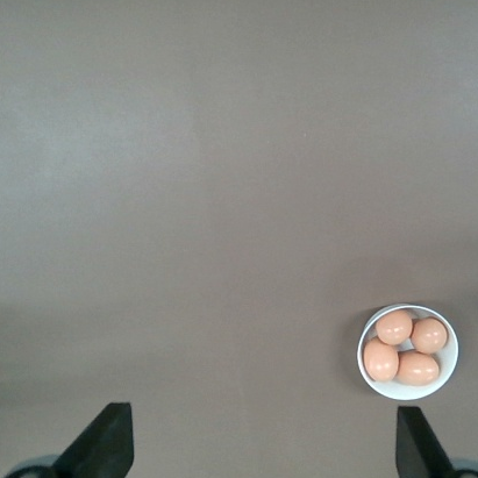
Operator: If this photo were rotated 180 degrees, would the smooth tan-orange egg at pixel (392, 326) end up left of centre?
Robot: yes
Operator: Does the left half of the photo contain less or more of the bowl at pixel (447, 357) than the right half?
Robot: less
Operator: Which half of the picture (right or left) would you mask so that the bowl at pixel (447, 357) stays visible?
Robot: left
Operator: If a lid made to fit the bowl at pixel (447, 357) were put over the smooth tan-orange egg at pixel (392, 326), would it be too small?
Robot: no
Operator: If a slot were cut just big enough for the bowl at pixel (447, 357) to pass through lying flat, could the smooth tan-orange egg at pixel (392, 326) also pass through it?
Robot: yes
